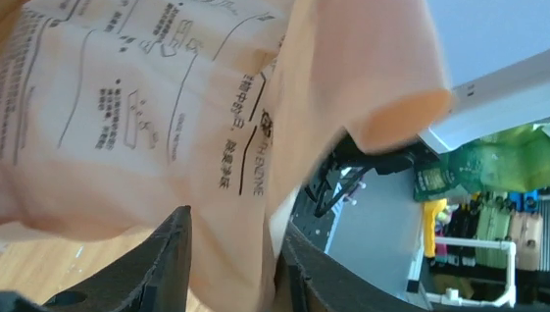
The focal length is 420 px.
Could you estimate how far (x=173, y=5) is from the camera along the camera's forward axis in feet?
0.679

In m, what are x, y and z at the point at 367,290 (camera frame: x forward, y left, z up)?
(0.081, -0.017, -0.025)

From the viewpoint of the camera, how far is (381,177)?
0.817 m

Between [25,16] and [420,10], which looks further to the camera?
[25,16]

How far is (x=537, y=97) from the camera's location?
44.0 centimetres

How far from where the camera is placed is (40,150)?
0.182 metres

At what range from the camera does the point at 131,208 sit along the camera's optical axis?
178 mm

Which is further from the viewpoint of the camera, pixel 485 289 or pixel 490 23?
pixel 485 289

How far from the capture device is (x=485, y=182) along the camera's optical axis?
0.909 m

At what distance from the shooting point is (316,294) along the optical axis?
7.6cm

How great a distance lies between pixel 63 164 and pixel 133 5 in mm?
87

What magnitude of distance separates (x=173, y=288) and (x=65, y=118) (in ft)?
0.412

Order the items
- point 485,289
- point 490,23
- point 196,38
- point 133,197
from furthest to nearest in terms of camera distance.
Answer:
point 485,289 → point 490,23 → point 196,38 → point 133,197

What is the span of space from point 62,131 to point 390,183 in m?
0.753

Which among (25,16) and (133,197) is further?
(25,16)

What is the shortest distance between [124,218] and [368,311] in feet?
0.456

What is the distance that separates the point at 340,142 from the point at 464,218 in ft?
12.675

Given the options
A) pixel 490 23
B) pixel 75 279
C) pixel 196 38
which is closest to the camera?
pixel 196 38

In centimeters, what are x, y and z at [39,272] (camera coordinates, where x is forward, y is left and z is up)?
(26.8, 15.9, -7.8)

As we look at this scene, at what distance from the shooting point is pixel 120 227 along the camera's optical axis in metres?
0.186

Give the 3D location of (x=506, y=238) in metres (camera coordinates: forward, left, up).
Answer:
(3.794, -1.956, -0.709)

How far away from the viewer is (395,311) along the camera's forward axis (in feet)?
0.223

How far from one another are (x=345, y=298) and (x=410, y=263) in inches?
37.43
